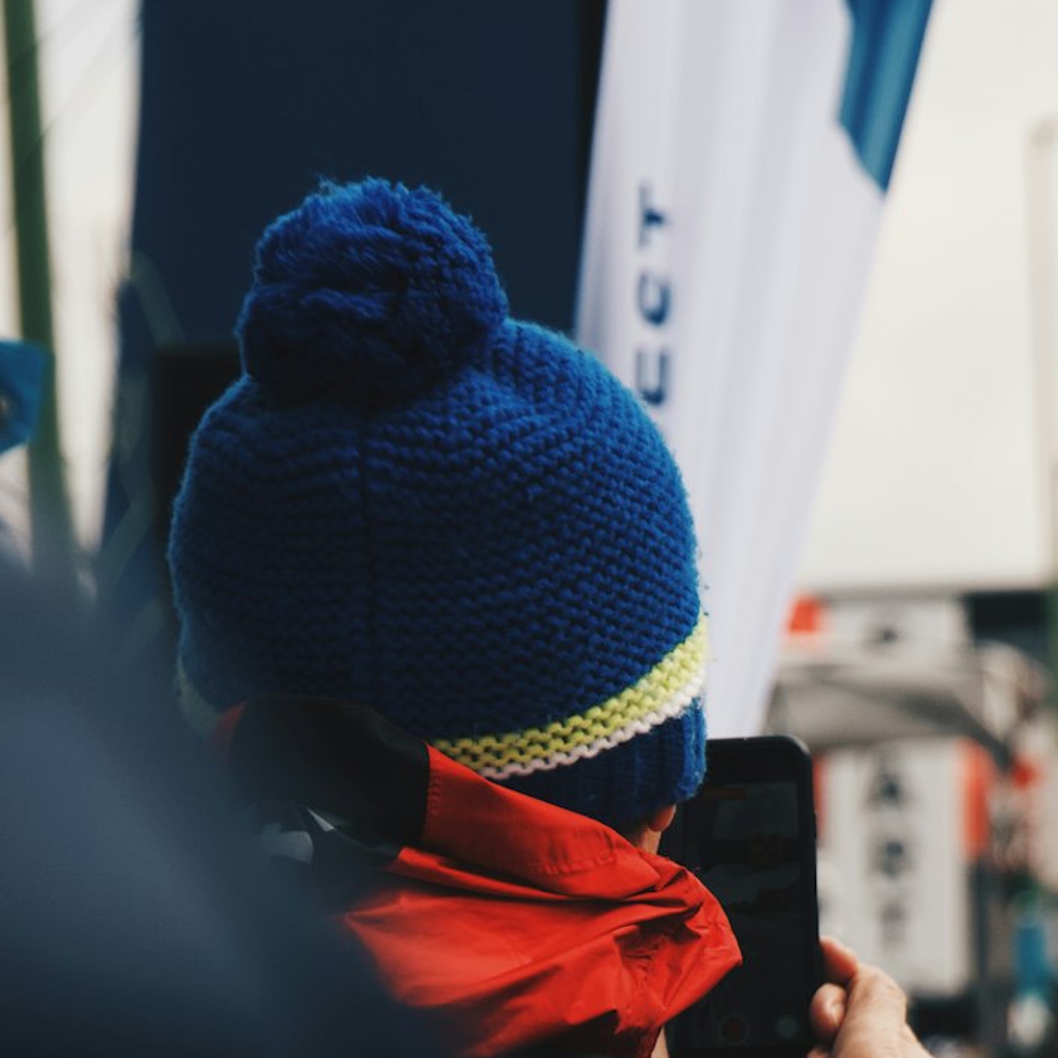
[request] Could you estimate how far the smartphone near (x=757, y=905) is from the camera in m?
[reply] 1.75 meters.
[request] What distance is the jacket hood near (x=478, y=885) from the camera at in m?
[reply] 1.37 meters.
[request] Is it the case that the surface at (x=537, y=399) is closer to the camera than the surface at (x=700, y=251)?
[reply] Yes.
